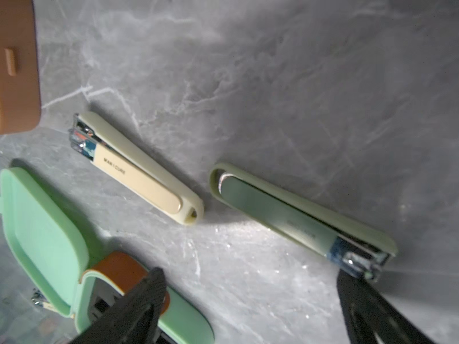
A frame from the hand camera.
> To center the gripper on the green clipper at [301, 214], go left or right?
right
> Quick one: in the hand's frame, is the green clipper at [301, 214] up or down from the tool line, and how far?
3.0 centimeters up
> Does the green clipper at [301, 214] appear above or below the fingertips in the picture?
above
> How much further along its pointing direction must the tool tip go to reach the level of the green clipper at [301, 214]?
0.9 centimeters
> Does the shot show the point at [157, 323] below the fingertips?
yes
